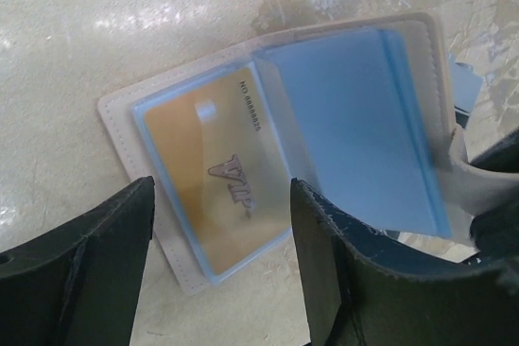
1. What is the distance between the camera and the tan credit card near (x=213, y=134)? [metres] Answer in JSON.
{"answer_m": 0.17}
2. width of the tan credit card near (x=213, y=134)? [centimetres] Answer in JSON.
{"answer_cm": 6}
